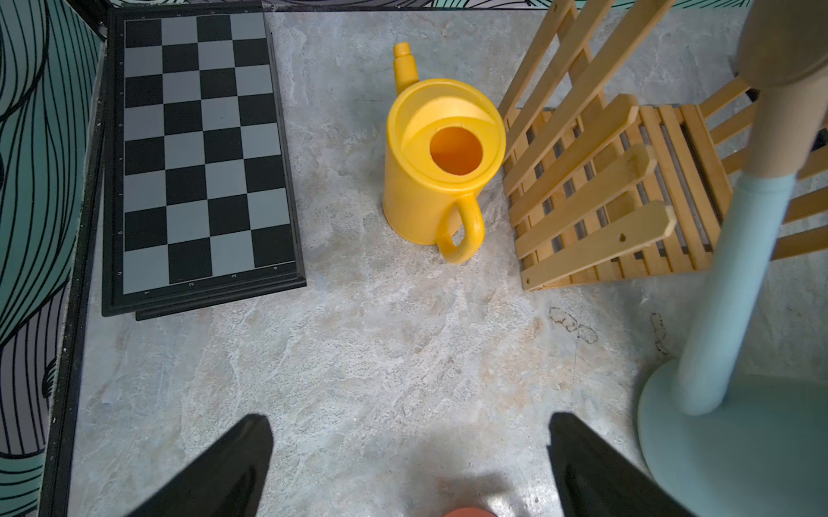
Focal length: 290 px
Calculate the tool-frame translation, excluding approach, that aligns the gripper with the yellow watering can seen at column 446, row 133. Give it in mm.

right: 30 mm, then up: 70 mm

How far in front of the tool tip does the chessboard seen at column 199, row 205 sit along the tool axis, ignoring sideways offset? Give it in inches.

8.0 in

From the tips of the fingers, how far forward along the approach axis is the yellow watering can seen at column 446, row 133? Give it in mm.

186 mm

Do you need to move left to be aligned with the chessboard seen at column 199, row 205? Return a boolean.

true

